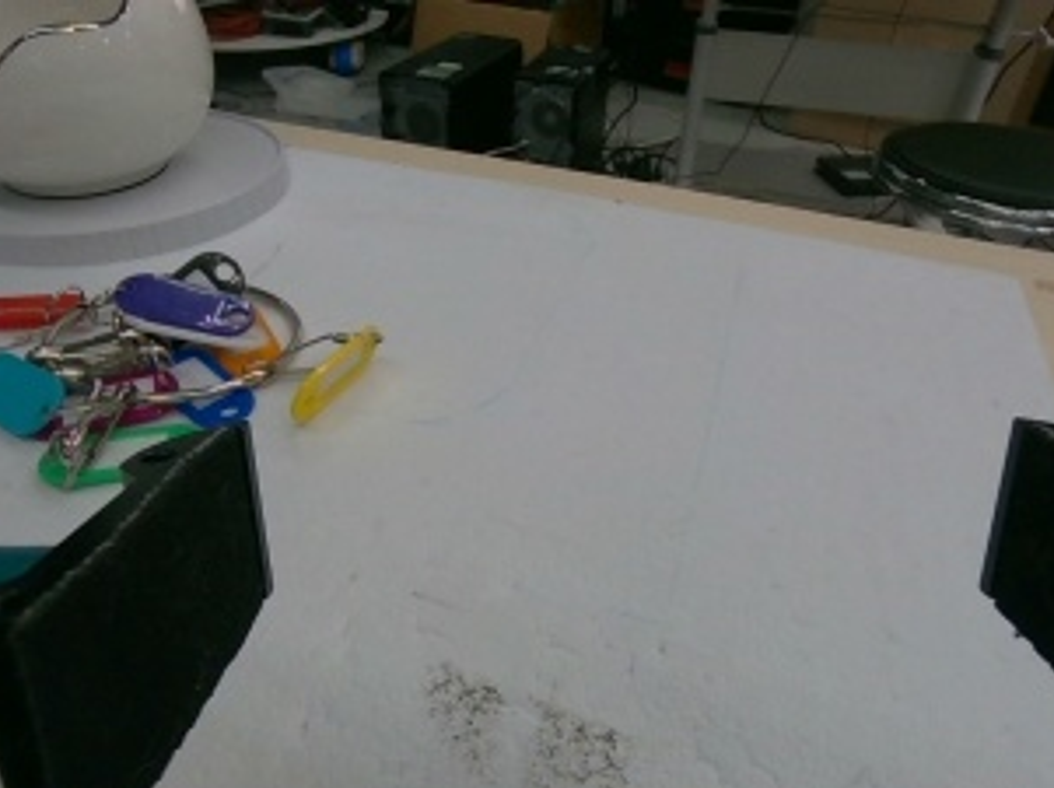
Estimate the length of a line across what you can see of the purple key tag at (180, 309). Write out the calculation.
True size ≈ 4.6 cm
Opposite edges: (117, 294), (250, 327)
Size in pixels = √((250 - 117)² + (327 - 294)²) = 137 px
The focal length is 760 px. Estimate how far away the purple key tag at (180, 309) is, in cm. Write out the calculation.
Depth = focal length × true size / size in pixels = 760 × 4.6 / 137 = 25.5 cm
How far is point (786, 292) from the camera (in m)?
0.332
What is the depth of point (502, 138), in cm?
176.6
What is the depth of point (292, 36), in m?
2.560
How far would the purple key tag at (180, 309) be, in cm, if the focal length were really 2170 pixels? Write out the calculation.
Depth = focal length × true size / size in pixels = 2170 × 4.6 / 137 = 72.9 cm
